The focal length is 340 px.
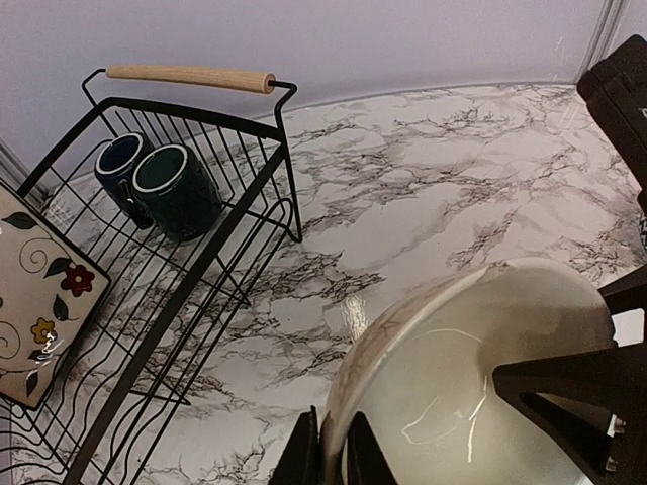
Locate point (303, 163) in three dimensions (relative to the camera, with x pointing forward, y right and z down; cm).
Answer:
(46.1, -3.6, -11.8)

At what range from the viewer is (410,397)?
12.4 cm

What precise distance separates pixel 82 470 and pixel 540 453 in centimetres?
26.6

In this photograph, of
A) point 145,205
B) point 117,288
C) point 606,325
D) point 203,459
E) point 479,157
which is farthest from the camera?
point 479,157

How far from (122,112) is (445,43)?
21.45 inches

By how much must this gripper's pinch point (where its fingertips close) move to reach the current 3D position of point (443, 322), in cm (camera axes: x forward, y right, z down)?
(2.8, 4.2, -2.5)

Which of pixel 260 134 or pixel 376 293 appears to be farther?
pixel 376 293

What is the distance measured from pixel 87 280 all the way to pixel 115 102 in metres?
0.228

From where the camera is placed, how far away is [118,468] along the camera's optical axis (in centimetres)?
27.2

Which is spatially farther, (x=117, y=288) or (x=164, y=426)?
(x=117, y=288)

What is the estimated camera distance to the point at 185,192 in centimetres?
33.3

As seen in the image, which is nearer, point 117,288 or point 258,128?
point 258,128

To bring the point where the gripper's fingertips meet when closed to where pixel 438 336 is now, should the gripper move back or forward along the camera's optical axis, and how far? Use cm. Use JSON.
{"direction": "forward", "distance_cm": 3.1}

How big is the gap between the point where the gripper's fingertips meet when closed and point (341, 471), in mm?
16

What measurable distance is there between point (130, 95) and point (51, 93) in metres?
0.148

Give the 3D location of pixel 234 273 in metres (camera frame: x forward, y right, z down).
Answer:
(0.383, -0.111, 0.028)

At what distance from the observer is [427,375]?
4.93 inches

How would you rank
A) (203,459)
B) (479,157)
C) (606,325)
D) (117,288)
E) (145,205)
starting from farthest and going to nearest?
(479,157) → (117,288) → (145,205) → (203,459) → (606,325)

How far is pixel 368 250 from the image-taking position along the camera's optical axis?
0.383 m

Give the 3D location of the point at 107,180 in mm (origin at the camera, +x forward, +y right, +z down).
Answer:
(342, -264, -82)

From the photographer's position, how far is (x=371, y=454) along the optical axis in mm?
68

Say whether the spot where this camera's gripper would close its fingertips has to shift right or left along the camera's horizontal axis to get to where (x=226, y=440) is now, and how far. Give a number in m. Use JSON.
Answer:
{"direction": "left", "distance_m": 0.102}

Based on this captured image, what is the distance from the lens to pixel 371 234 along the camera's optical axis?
15.45 inches

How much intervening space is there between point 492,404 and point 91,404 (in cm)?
41.7

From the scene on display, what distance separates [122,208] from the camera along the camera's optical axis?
38.8cm

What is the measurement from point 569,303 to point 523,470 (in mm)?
79

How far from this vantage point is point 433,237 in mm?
383
